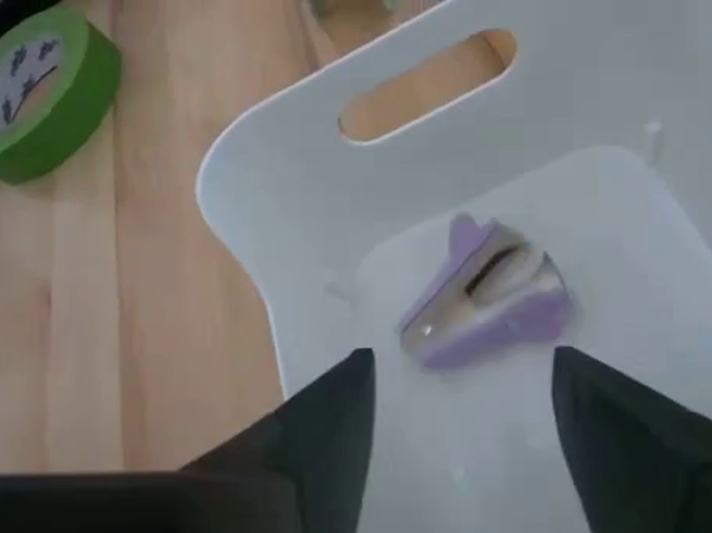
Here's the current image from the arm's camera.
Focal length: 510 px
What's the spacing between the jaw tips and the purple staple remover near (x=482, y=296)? 0.06 meters
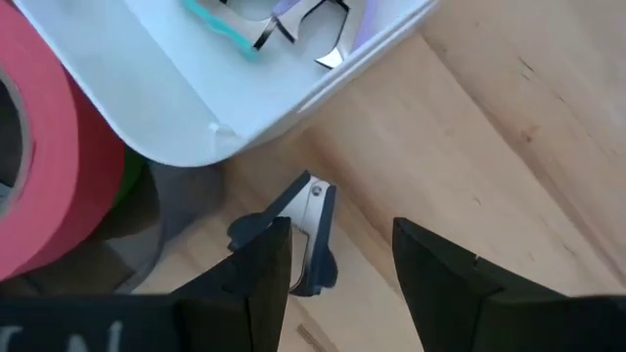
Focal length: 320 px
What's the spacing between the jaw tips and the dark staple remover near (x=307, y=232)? 0.04 meters
